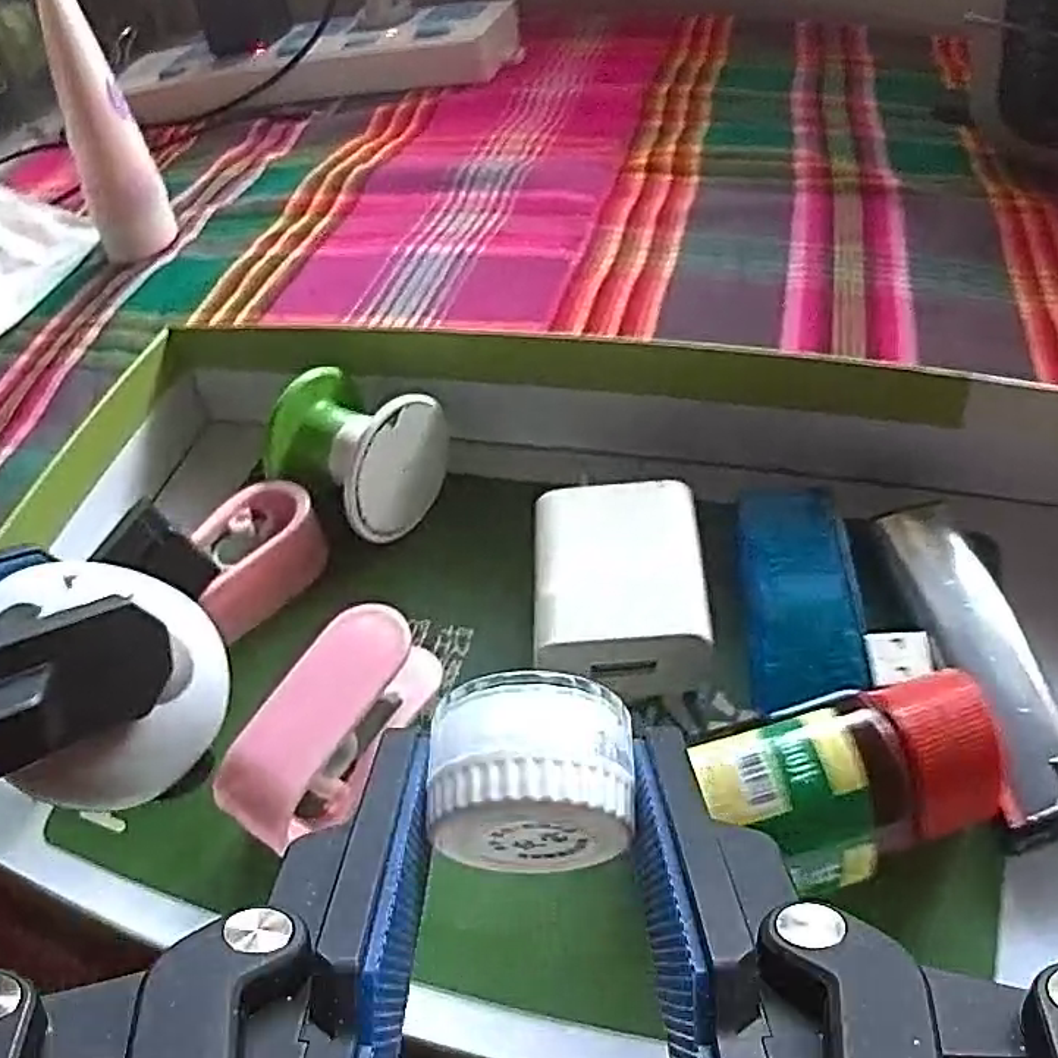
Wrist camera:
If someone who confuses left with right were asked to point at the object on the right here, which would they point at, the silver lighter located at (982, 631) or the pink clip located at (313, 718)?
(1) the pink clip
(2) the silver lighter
1
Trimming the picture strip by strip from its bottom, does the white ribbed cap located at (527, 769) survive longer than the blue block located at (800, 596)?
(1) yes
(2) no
2
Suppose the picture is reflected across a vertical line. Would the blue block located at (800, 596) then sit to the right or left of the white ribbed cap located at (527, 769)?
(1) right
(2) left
2
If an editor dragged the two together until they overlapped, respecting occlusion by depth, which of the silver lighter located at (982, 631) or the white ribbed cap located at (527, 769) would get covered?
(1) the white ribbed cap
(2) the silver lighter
2
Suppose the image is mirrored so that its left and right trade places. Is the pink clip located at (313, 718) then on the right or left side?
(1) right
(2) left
1
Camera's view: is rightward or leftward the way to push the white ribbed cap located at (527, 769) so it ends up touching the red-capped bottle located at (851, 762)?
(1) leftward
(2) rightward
2
